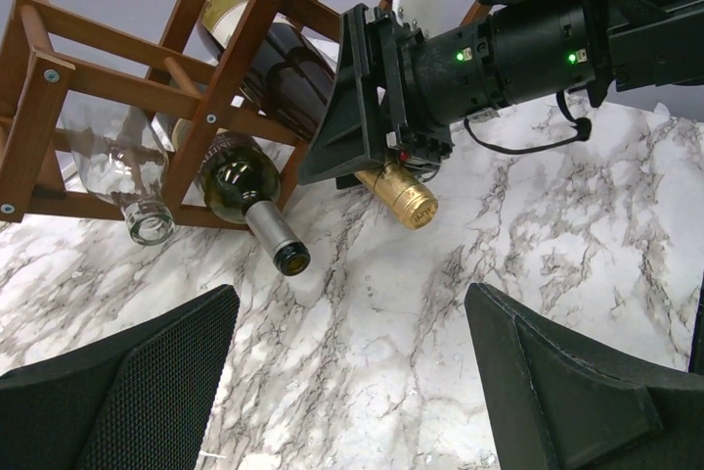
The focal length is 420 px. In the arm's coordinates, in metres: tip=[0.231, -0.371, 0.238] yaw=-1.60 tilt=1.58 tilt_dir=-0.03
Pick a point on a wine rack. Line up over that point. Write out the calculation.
Wine rack: at (33, 117)
Where the gripper would land: (388, 454)
Gap right in the picture: about -0.211 m
Gap up in the picture: about 0.153 m
Picture right, in the arm's axes = (cos(yaw), sin(yaw)) = (cos(-1.60), sin(-1.60)) = (-0.029, -1.000)
Picture up, in the arm's axes = (-sin(yaw), cos(yaw)) = (1.000, -0.029)
Move = gap right * picture right + gap up * picture up = -0.211 * (-0.029, -1.000) + 0.153 * (1.000, -0.029) = (0.159, 0.207) m
New position = tip + move = (0.231, -0.371) + (0.159, 0.207) = (0.390, -0.164) m
Length of the move = sqrt(0.159^2 + 0.207^2) = 0.261 m
Already lined up (within 0.02 m)? 0.261 >= 0.02, so no
